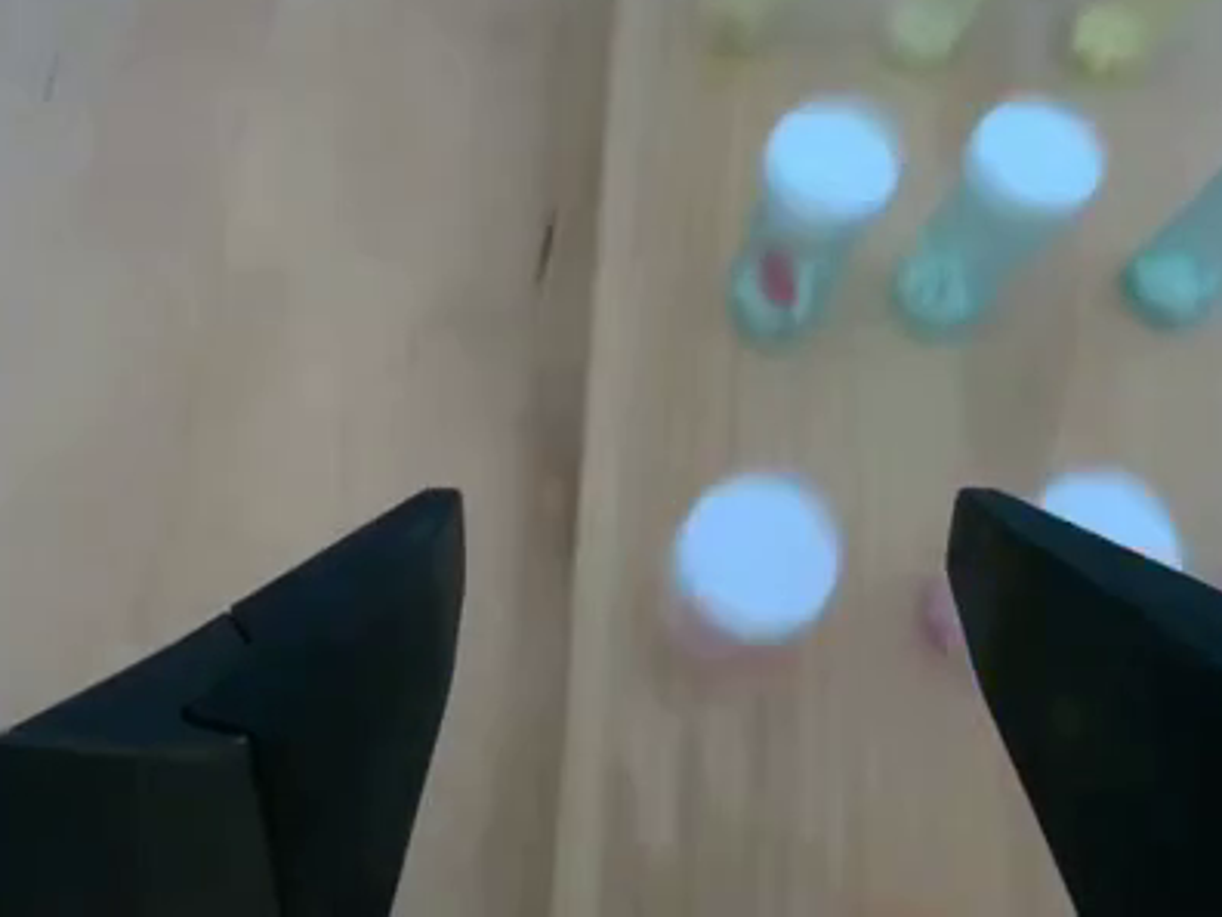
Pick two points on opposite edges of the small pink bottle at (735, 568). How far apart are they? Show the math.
Physical size: about 2.7 cm
Edge pixels: (674, 568), (837, 568)
Apparent size = 837 - 674 = 163 px
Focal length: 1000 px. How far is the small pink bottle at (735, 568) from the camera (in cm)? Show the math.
Depth = focal length * physical size / apparent size = 1000 * 2.7 / 163 = 16.6 cm
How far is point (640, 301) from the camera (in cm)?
25.4
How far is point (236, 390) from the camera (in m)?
0.286
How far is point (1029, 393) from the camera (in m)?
0.249
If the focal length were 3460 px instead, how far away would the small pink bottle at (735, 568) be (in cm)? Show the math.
Depth = focal length * physical size / apparent size = 3460 * 2.7 / 163 = 57.3 cm
